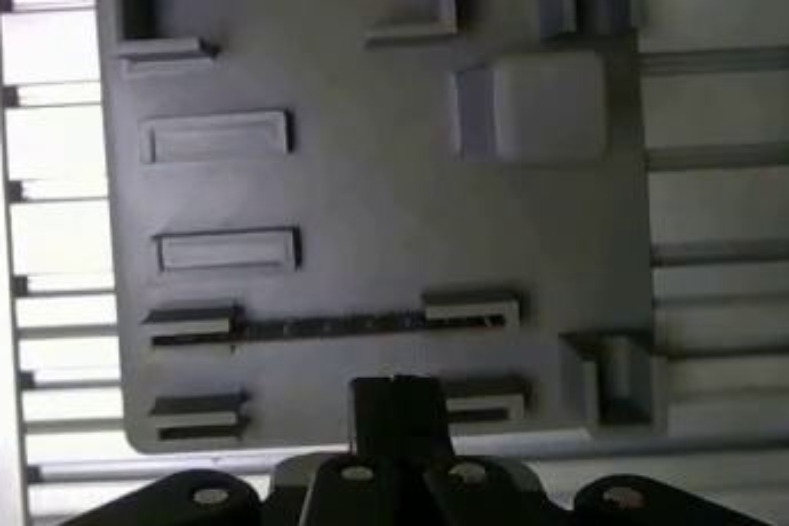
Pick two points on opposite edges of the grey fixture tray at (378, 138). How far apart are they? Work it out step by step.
True size ≈ 21.5 cm
Opposite edges: (113, 201), (643, 173)
Size in the image = √((643 − 113)² + (201 − 173)²) = 531 px
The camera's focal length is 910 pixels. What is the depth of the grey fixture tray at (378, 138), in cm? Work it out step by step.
Distance from the camera = focal length × true size ÷ size in the image = 910 × 21.5 ÷ 531 = 36.8 cm
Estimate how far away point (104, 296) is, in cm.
37.5
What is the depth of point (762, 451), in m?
0.37
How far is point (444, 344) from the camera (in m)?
0.36
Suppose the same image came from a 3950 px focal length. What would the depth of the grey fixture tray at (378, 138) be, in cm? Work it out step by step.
Distance from the camera = focal length × true size ÷ size in the image = 3950 × 21.5 ÷ 531 = 159.9 cm
